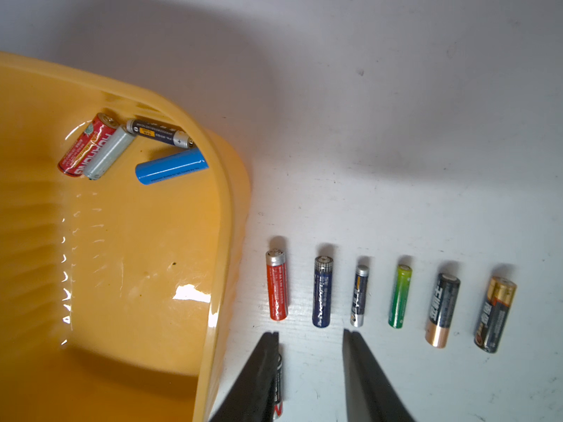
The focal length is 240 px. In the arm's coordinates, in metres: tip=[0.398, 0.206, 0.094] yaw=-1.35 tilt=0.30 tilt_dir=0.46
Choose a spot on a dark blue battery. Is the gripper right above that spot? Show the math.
Dark blue battery: at (322, 261)
Spot straight below the gripper: (315, 270)
Gap right in the picture: about 0.005 m
Gap up in the picture: about 0.005 m
Picture right, in the arm's axes = (cos(yaw), sin(yaw)) = (cos(-1.35), sin(-1.35)) = (0.219, -0.976)
Picture up, in the arm's axes = (-sin(yaw), cos(yaw)) = (0.976, 0.219)
Move = gap right * picture right + gap up * picture up = 0.005 * (0.219, -0.976) + 0.005 * (0.976, 0.219) = (0.006, -0.004) m
Target = tip + move = (0.398, 0.206) + (0.006, -0.004) = (0.404, 0.202) m
Length of the move = sqrt(0.006^2 + (-0.004)^2) = 0.007 m
Lined up (within 0.02 m)? 0.007 < 0.02, so yes
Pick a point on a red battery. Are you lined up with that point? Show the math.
Red battery: at (102, 126)
Spot straight below the gripper: (315, 270)
Gap right in the picture: about -0.139 m
Gap up in the picture: about 0.089 m
Picture right, in the arm's axes = (cos(yaw), sin(yaw)) = (cos(-1.35), sin(-1.35)) = (0.219, -0.976)
Picture up, in the arm's axes = (-sin(yaw), cos(yaw)) = (0.976, 0.219)
Move = gap right * picture right + gap up * picture up = -0.139 * (0.219, -0.976) + 0.089 * (0.976, 0.219) = (0.056, 0.155) m
Target = tip + move = (0.398, 0.206) + (0.056, 0.155) = (0.454, 0.361) m
Length of the move = sqrt(0.056^2 + 0.155^2) = 0.165 m
Lined up (within 0.02 m)? 0.165 >= 0.02, so no
